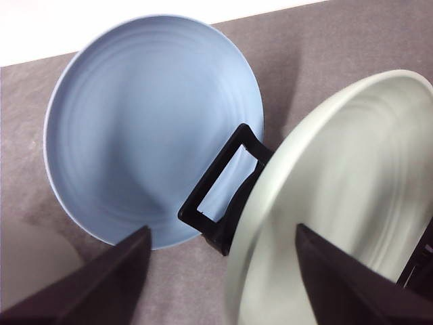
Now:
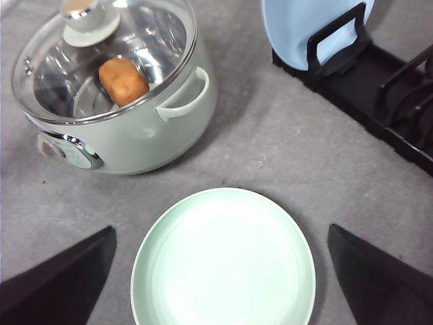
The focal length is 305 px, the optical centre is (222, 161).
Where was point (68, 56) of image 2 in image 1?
out of view
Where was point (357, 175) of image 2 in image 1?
out of view
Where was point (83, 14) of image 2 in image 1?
out of view
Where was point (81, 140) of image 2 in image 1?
out of view
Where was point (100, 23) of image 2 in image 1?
out of view
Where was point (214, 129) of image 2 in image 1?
out of view
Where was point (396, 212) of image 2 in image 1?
out of view
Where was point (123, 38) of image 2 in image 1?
out of view
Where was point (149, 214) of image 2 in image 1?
out of view
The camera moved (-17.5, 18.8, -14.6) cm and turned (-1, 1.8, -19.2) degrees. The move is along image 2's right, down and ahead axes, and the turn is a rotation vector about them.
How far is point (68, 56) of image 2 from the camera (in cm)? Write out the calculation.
Match in image 1: out of view, so can't triangulate
Estimated depth: about 43.1 cm
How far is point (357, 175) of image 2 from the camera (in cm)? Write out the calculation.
Match in image 1: out of view, so can't triangulate
Estimated depth: about 38.4 cm
